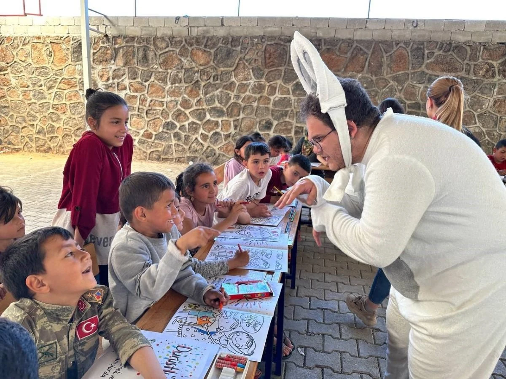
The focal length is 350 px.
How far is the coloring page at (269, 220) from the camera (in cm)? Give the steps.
Endpoints: (249, 222), (291, 206)
Actual span: about 32.2 cm
Apparent span = sqrt((291 - 249)^2 + (222 - 206)^2) = 45 px
Depth = focal length * actual span / apparent span = 350 * 32.2 / 45 = 250.4 cm
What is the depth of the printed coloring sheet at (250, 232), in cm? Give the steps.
Endpoints: (222, 232), (280, 236)
Actual span: about 36.0 cm
Apparent span = sqrt((280 - 222)^2 + (236 - 232)^2) = 58 px
Depth = focal length * actual span / apparent span = 350 * 36.0 / 58 = 217.2 cm
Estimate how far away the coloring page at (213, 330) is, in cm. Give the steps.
Endpoints: (171, 317), (266, 342)
Actual span: about 32.8 cm
Apparent span = sqrt((266 - 171)^2 + (342 - 317)^2) = 98 px
Depth = focal length * actual span / apparent span = 350 * 32.8 / 98 = 117.1 cm
